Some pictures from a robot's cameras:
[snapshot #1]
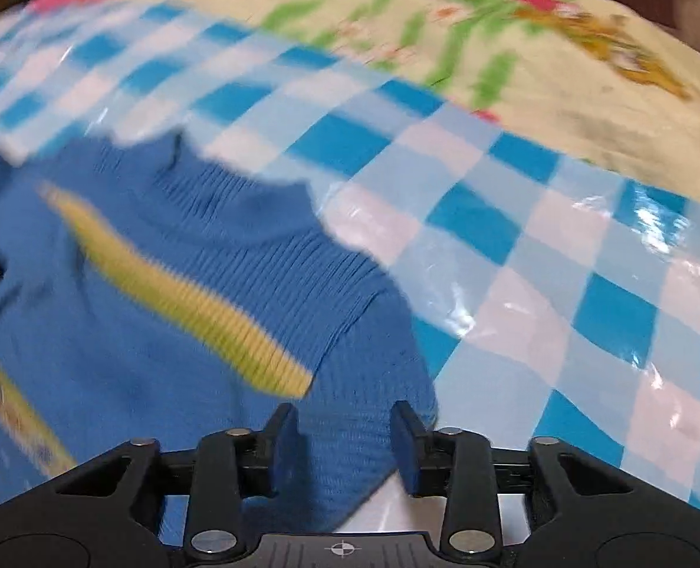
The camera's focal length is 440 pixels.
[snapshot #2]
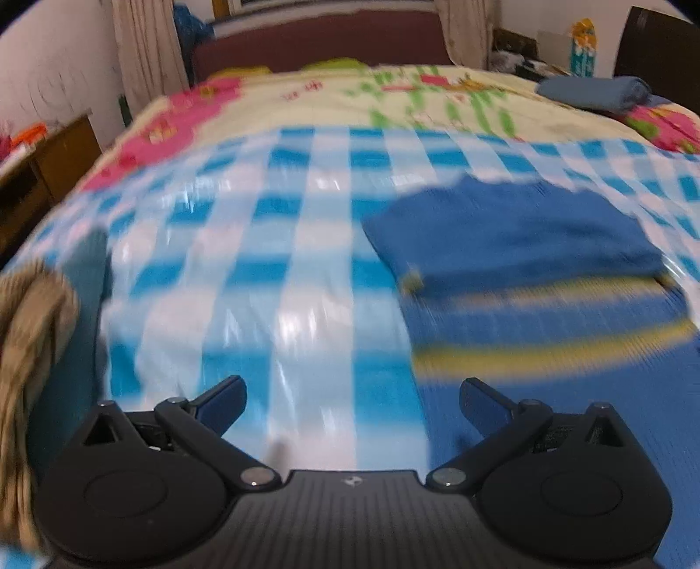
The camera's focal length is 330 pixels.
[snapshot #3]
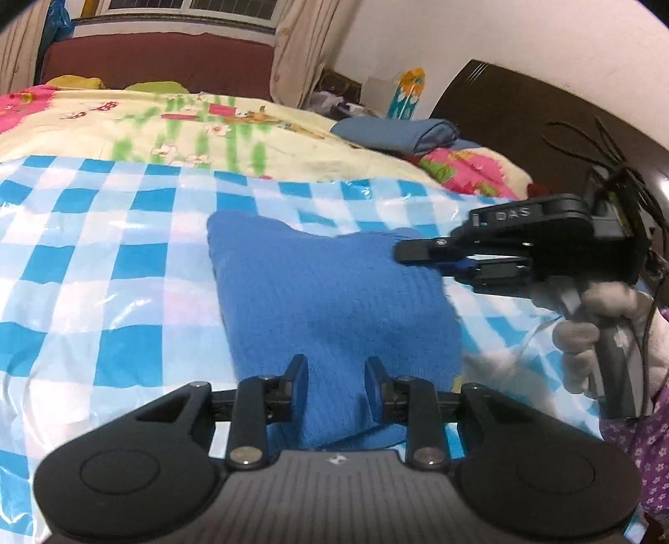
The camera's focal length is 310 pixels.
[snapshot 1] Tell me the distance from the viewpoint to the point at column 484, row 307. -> 22.0 cm
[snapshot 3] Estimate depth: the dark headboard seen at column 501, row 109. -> 98.1 cm
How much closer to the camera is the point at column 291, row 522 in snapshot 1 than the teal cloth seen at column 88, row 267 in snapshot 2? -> 9.4 cm
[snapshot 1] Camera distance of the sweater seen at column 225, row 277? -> 22.0 cm
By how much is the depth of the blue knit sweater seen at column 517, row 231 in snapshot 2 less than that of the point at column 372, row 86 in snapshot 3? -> 145.2 cm
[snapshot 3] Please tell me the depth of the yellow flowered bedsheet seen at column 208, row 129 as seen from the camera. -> 47.0 cm
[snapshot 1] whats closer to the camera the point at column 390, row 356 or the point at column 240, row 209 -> the point at column 390, row 356
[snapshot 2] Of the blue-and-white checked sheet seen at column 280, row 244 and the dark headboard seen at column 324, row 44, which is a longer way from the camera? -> the dark headboard
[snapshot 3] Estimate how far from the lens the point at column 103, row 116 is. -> 49.4 cm
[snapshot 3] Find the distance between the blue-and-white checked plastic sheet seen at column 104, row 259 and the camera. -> 23.3 cm
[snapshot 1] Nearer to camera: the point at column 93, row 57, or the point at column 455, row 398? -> the point at column 455, row 398
